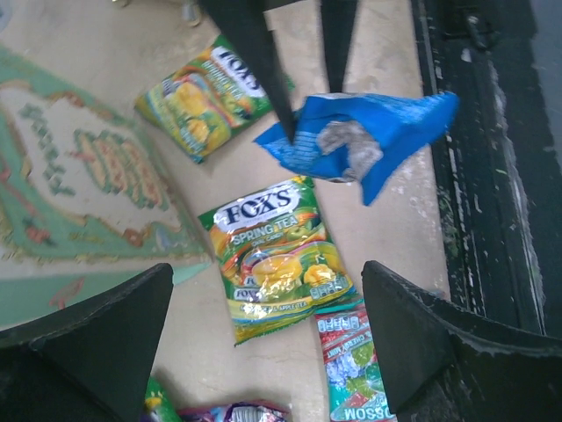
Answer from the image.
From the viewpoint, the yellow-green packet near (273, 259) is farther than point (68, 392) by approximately 11 inches.
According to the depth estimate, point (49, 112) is 10 inches from the camera.
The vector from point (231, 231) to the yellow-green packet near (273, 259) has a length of 2 inches.
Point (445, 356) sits 3 inches from the camera.
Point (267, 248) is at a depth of 14 inches.
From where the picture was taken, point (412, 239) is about 15 inches away.
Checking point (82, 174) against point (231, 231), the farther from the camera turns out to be point (231, 231).
